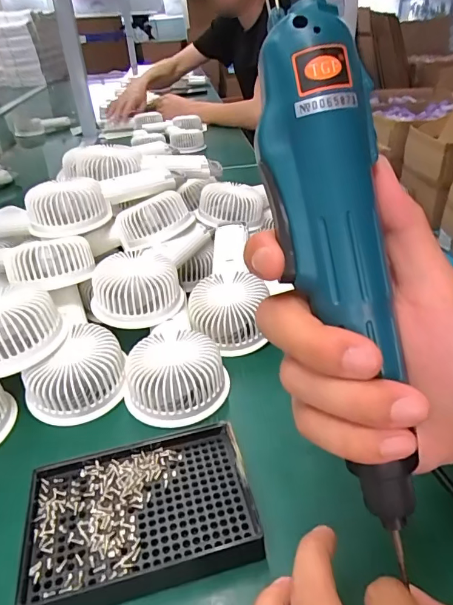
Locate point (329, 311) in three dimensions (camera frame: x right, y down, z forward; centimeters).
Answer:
(4.0, 0.4, 16.9)

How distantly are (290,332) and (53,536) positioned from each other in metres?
0.21

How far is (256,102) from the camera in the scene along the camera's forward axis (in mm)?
1090

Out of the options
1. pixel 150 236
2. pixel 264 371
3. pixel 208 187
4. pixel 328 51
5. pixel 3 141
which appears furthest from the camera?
pixel 3 141

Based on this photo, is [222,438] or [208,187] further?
[208,187]

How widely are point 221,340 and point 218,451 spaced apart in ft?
0.40

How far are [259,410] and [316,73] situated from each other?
282 millimetres

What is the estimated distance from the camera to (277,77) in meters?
0.16

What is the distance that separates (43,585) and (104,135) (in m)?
1.11

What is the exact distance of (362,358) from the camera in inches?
6.21

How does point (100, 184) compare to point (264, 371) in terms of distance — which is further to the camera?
point (100, 184)

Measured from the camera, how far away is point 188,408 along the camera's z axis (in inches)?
13.77

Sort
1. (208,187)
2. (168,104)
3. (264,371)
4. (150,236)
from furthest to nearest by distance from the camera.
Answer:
(168,104) → (208,187) → (150,236) → (264,371)

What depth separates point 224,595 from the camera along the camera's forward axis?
0.816 ft

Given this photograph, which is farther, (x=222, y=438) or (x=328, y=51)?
(x=222, y=438)

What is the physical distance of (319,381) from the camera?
16.5cm

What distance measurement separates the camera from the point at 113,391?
0.37 meters

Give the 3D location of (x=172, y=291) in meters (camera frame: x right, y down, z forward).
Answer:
(-0.052, -0.011, 0.419)

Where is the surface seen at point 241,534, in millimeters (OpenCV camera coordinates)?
(9, 138, 262)

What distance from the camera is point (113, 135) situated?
1.15 meters

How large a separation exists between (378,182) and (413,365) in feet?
0.25

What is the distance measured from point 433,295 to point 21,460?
1.078 ft

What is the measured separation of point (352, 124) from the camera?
0.16 metres
